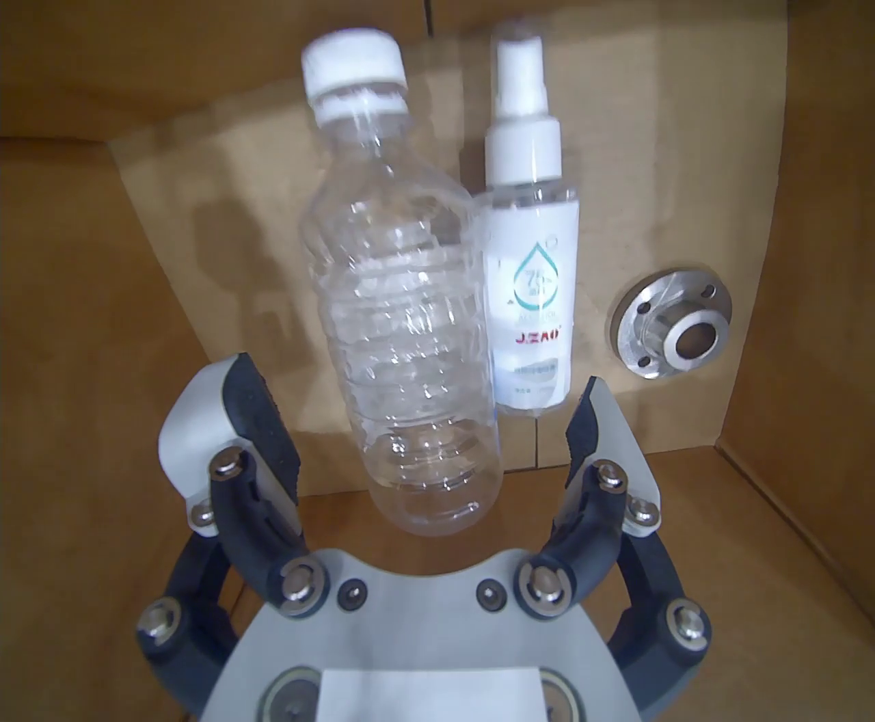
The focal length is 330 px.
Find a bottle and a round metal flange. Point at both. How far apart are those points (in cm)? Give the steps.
Bottle: at (530, 217), depth: about 11.0 cm
Round metal flange: at (670, 324), depth: about 14.7 cm
Offset in the image plane: about 8.4 cm
Depth offset = 14.7 - 11.0 = 3.7 cm
Distance = sqrt(offset in the image plane^2 + depth offset^2) = sqrt(8.4^2 + 3.7^2) = 9.2 cm
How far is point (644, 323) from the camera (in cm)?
15.8
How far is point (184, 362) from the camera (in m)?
0.170
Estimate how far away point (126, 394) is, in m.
0.137
